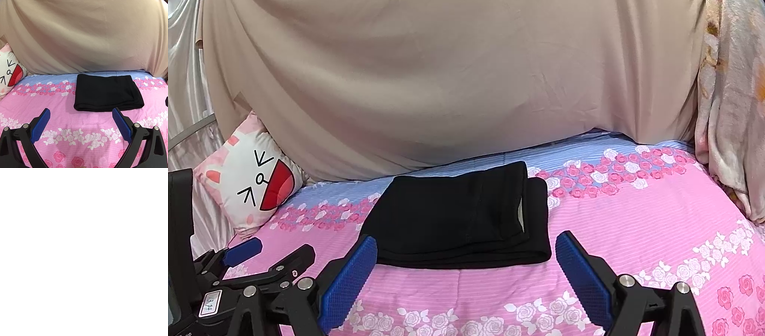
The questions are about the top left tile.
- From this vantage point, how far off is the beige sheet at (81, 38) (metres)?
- Roughly 0.305m
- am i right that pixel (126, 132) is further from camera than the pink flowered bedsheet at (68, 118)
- No
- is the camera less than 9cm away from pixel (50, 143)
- No
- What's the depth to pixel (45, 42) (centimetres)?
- Roughly 33.5cm
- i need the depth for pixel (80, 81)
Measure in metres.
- Roughly 0.354m
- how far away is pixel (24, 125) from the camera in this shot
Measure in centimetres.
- Roughly 6.1cm
